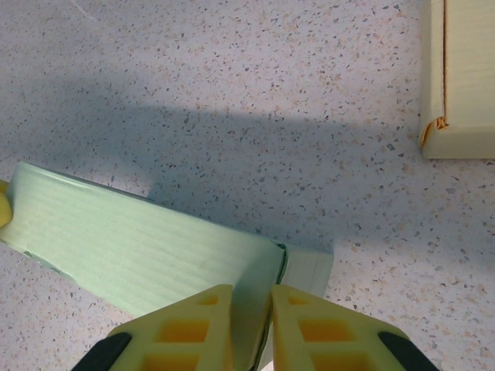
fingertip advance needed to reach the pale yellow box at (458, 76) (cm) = 7.8
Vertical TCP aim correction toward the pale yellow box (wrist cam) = up
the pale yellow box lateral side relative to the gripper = right
